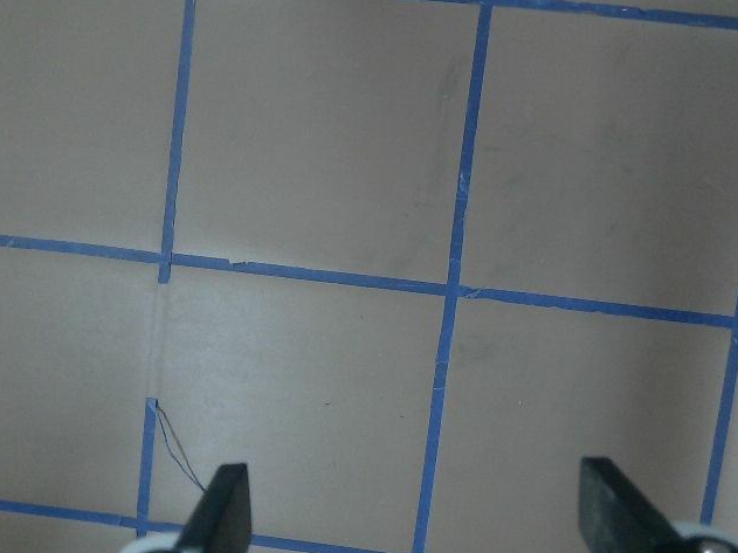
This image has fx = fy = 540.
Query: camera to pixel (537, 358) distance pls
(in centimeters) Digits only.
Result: 45.7
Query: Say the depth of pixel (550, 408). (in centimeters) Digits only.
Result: 45.9
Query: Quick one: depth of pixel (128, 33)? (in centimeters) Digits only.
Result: 45.5
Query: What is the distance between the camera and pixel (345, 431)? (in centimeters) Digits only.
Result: 47.0
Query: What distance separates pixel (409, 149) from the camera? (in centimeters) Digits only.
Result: 45.0
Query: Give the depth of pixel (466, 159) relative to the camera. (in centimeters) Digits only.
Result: 44.9
